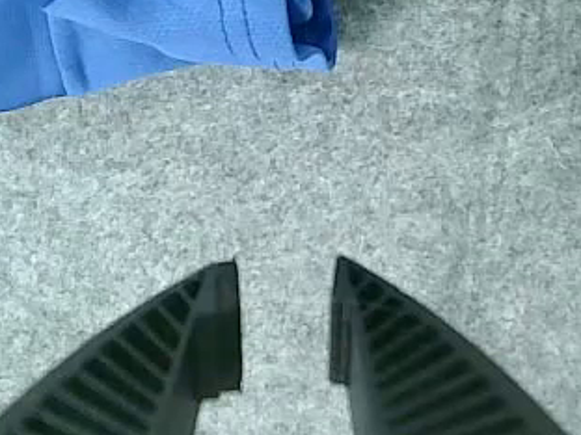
<question>Compute the depth of the point at (257, 408) in camera coordinates. A rough figure will do. Spell it out.</question>
<answer>Twenty-nine centimetres.</answer>
<question>Which has more distance from the camera: the point at (239, 171) or the point at (77, 432)?</question>
<answer>The point at (239, 171).</answer>
<question>Depth estimate for the point at (220, 339), please. A rough figure will do. Spell it out.</question>
<answer>Twelve centimetres.</answer>
<question>Estimate the camera's range to the point at (10, 194). A rough figure will do. Spell it out.</question>
<answer>Thirty-one centimetres.</answer>
<question>What's the straight distance from the point at (67, 88) over to the point at (270, 359)? A rough figure will do. Spell it out.</question>
<answer>Twelve centimetres.</answer>
<question>Tell me the distance from the viewpoint to the point at (67, 88). A rough figure will do. Spell it out.</question>
<answer>Twenty-nine centimetres.</answer>
